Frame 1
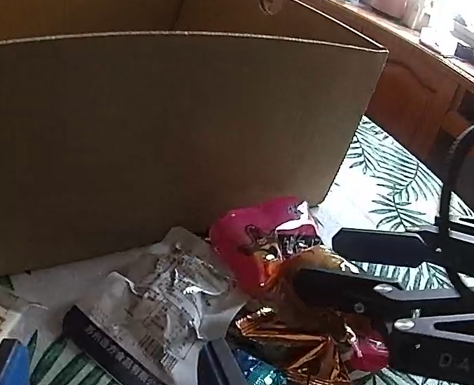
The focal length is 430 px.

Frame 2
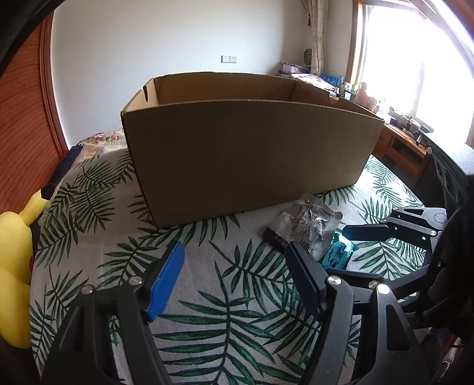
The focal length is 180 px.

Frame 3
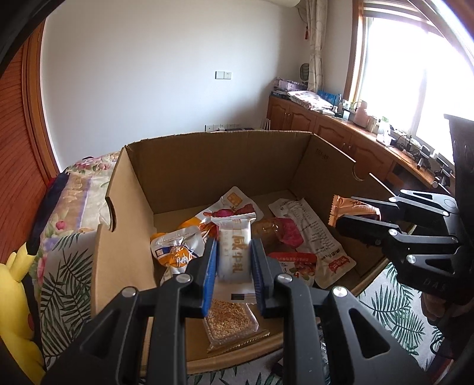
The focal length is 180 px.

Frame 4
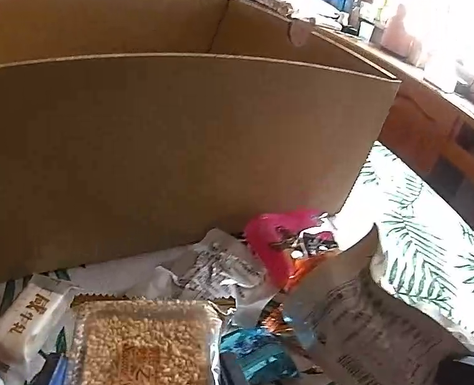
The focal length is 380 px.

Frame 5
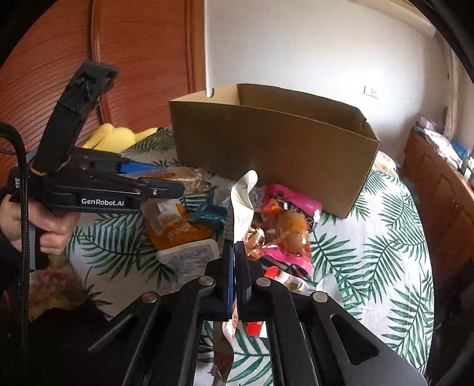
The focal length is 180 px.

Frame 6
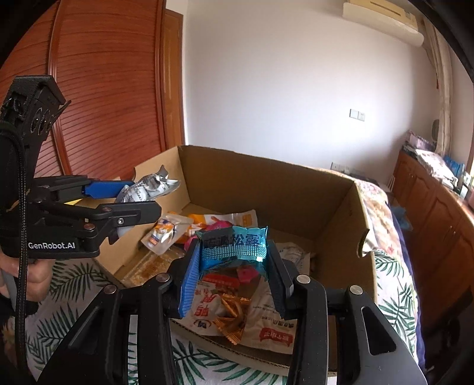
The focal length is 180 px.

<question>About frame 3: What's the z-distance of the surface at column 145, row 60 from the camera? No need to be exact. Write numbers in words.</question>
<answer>One hundred fifteen centimetres.</answer>
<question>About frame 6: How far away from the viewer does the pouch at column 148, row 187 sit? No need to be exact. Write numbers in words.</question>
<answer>Fifteen centimetres.</answer>
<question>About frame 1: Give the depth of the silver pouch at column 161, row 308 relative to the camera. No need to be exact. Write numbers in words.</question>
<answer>Eighteen centimetres.</answer>
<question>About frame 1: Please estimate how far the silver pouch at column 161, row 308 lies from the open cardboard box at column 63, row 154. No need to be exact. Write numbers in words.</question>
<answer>Eight centimetres.</answer>
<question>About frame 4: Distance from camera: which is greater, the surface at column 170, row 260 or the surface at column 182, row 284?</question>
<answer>The surface at column 170, row 260.</answer>
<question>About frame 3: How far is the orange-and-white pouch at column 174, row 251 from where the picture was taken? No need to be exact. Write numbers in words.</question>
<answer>Nineteen centimetres.</answer>
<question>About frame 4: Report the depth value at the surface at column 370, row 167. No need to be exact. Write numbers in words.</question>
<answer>Forty-one centimetres.</answer>
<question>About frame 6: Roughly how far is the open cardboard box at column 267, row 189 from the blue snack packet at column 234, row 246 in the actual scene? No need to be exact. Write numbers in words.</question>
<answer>Nineteen centimetres.</answer>
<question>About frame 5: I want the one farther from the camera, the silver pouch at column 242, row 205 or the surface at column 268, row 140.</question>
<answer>The surface at column 268, row 140.</answer>
